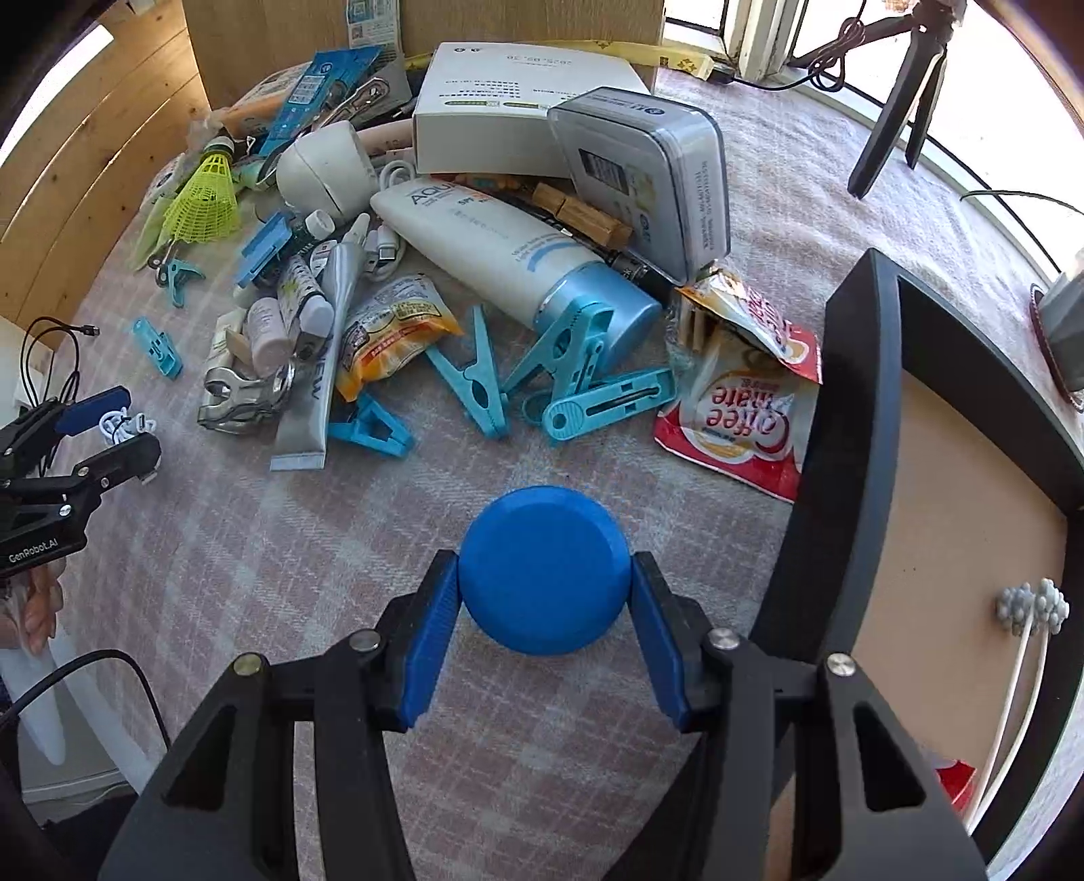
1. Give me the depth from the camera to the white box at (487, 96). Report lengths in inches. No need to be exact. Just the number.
5
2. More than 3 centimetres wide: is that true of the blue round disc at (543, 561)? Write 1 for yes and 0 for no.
1
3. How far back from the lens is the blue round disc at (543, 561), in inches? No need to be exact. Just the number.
4
